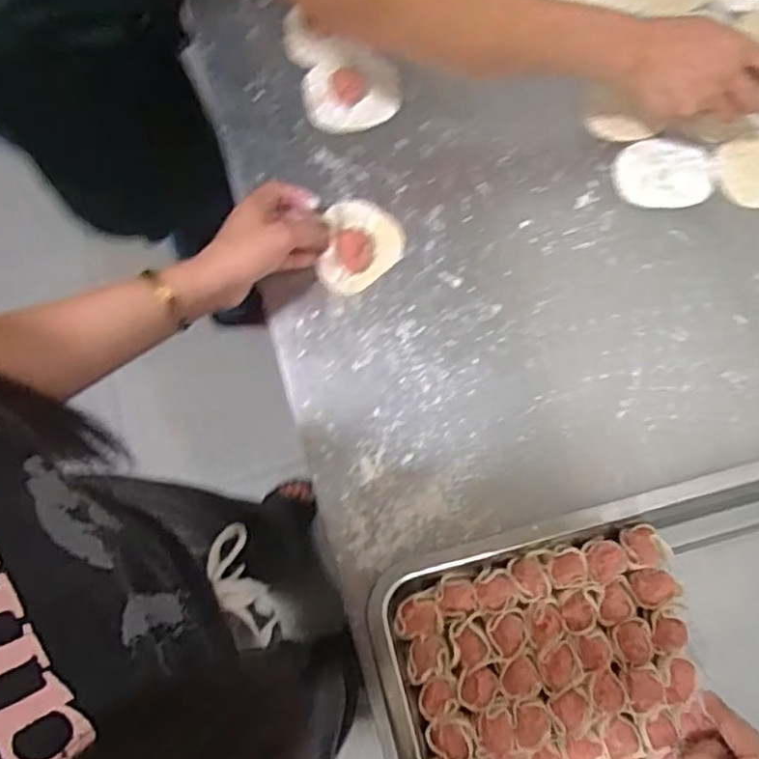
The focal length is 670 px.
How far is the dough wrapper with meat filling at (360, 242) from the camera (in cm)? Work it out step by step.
Endpoints: (355, 199), (355, 295)
True size ≈ 8.4 cm
Size in the image = 295 - 199 = 96 px
Distance = focal length · true size / size in the image = 670 · 8.4 / 96 = 58.6 cm
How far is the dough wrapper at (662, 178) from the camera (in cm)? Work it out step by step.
Endpoints: (610, 174), (713, 174)
True size ≈ 9.4 cm
Size in the image = 713 - 610 = 103 px
Distance = focal length · true size / size in the image = 670 · 9.4 / 103 = 61.1 cm
